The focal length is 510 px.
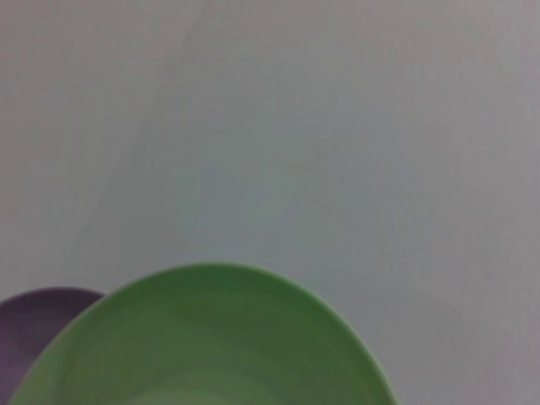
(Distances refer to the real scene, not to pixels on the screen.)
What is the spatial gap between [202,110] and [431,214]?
318mm

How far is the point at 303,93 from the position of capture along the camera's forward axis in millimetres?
659

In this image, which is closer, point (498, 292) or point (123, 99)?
point (498, 292)

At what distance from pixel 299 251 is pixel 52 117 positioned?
0.382 m

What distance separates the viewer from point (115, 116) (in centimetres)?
68.2

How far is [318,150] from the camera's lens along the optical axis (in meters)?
0.625

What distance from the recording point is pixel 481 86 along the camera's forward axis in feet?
2.052

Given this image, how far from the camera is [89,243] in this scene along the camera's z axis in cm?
62.1

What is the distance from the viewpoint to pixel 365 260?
568mm

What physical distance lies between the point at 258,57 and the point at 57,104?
0.278 m

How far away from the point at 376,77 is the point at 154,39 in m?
0.312

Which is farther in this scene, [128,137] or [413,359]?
[128,137]

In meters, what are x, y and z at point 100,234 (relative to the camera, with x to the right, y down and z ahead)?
(-0.212, 0.037, 0.624)

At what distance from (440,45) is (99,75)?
0.454 metres

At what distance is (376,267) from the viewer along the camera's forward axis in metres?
0.564

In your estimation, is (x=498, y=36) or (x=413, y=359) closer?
(x=413, y=359)

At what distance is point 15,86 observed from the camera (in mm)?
707

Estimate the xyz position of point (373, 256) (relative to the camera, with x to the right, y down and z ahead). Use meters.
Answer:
(0.109, 0.059, 0.569)

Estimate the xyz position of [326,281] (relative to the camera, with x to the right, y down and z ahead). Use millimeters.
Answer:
(56, 86, 566)

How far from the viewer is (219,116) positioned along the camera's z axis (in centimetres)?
66.3

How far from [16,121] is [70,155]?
0.320ft
